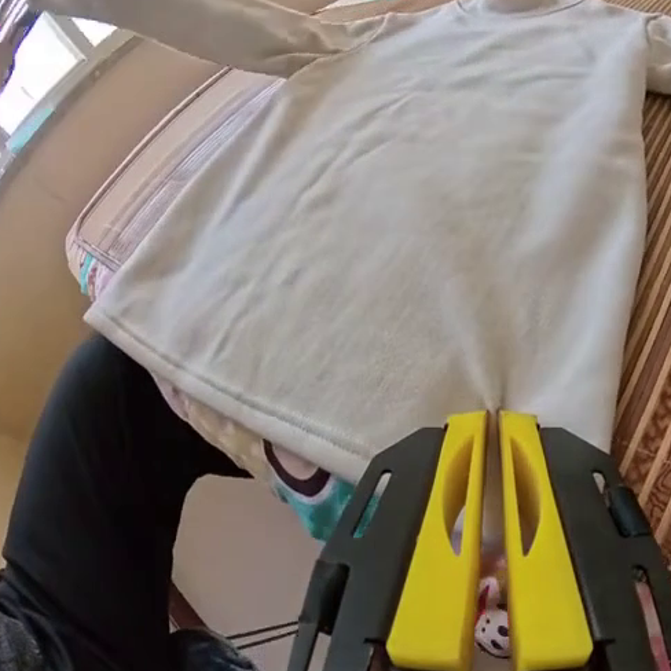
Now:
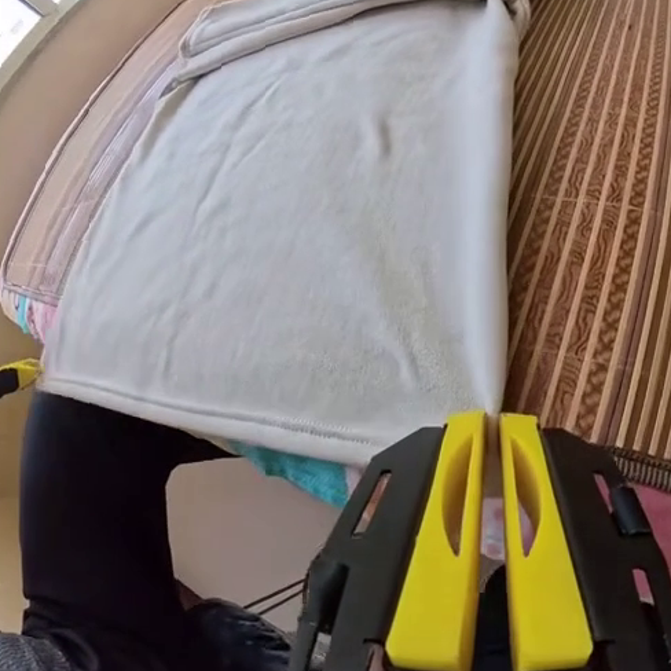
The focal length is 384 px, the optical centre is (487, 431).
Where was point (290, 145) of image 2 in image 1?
[411, 155]
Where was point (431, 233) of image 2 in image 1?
[549, 282]
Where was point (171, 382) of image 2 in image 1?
[223, 362]
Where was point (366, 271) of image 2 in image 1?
[471, 305]
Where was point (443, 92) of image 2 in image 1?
[579, 144]
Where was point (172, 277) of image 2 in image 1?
[253, 253]
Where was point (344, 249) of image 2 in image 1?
[451, 275]
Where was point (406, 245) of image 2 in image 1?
[520, 288]
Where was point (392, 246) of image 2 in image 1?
[504, 286]
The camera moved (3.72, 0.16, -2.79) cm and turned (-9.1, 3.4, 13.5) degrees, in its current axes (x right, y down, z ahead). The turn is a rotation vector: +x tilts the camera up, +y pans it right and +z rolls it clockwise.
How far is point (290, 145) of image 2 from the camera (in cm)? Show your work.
Match in image 1: (411, 155)
Lens distortion: too large to triangulate
Estimated depth ≈ 26.2 cm
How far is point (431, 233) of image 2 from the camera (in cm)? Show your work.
Match in image 1: (549, 282)
Lens distortion: too large to triangulate
Estimated depth ≈ 24.2 cm
